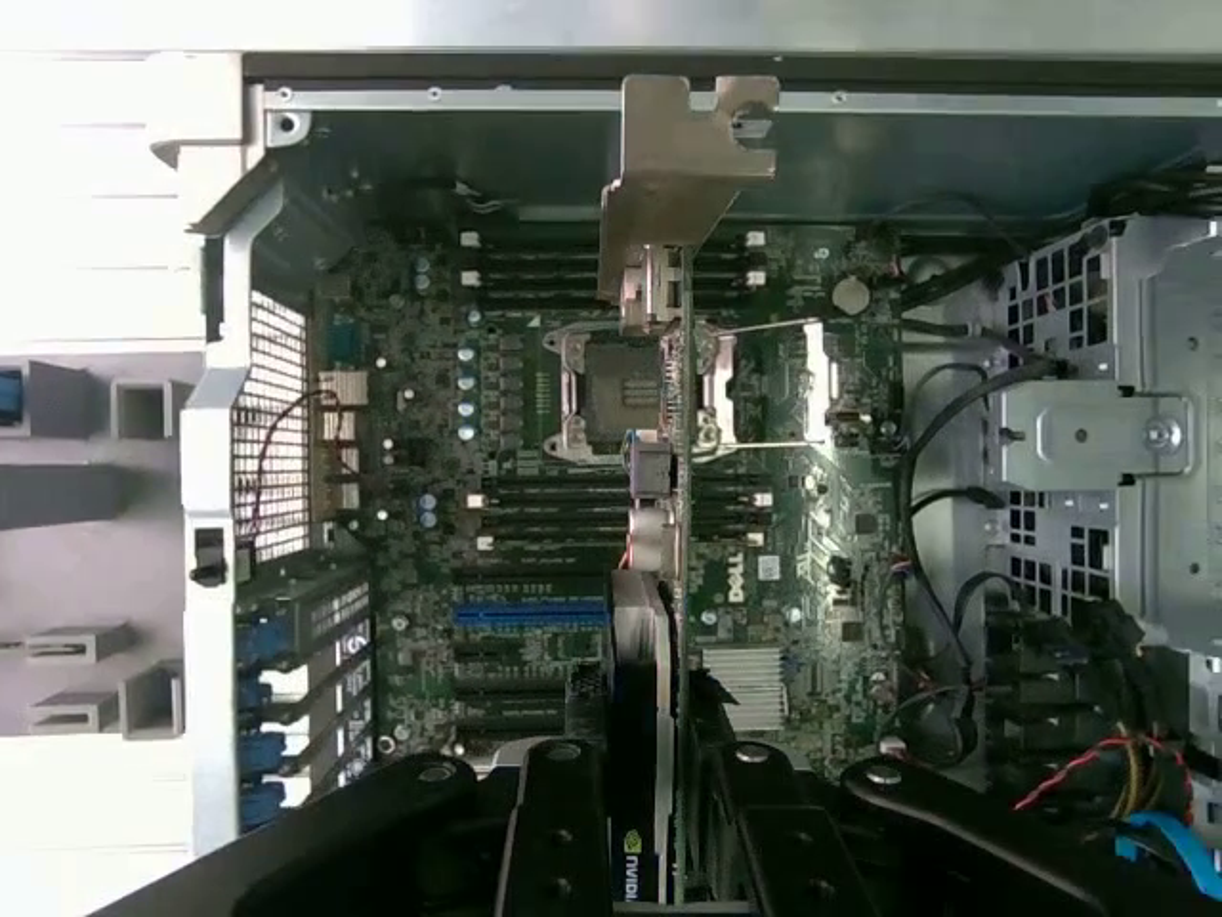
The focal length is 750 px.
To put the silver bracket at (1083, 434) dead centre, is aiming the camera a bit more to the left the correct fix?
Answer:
no
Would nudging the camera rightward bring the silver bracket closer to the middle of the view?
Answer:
yes
